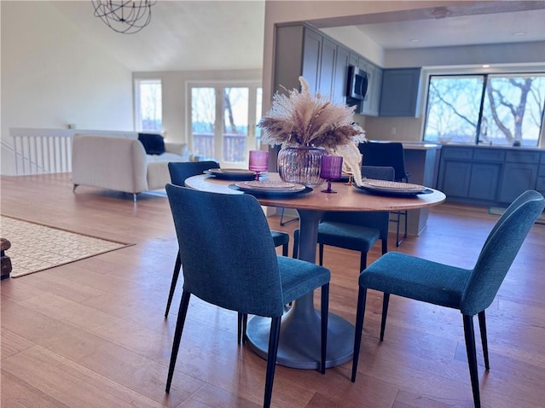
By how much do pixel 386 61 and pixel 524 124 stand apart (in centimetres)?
240

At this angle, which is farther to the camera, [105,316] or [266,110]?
[266,110]

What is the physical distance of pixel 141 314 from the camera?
2107 mm

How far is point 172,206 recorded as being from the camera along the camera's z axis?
1.34 metres

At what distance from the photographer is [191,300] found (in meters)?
2.29

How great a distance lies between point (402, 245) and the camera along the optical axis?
362 cm

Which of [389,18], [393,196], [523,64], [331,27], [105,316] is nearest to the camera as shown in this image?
[393,196]

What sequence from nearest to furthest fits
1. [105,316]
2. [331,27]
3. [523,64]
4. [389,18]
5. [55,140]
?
1. [105,316]
2. [389,18]
3. [331,27]
4. [523,64]
5. [55,140]

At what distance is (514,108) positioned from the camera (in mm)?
6217

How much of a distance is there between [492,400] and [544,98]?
6031 mm

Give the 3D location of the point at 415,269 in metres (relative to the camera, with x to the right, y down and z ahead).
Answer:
(0.58, 0.27, 1.61)

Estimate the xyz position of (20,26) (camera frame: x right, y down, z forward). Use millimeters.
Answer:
(-4390, -3077, 6886)

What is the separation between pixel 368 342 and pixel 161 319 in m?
1.06

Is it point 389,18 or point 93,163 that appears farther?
point 93,163

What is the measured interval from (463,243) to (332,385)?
2714 mm

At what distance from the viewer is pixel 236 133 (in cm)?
861

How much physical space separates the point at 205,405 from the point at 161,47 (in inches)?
306

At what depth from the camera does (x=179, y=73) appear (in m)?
8.79

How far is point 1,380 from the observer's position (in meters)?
1.53

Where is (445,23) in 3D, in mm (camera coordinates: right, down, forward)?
(2184, -2276, 4993)

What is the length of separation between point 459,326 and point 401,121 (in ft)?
17.9

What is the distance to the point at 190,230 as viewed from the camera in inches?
51.8

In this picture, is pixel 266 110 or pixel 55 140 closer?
pixel 266 110
